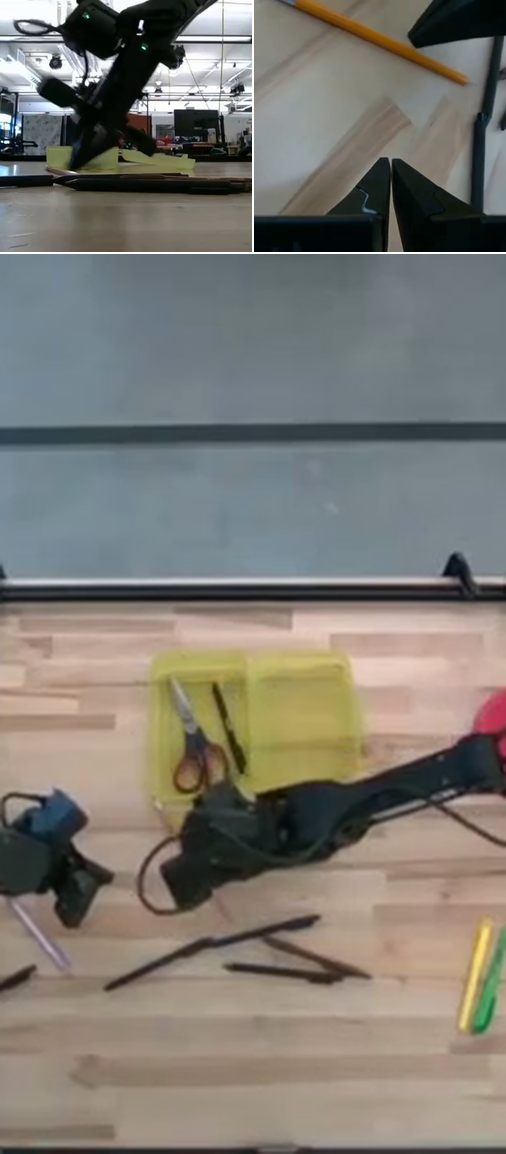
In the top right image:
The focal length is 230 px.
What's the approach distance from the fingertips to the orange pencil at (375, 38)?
8.2 centimeters
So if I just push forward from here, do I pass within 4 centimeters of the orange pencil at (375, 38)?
no
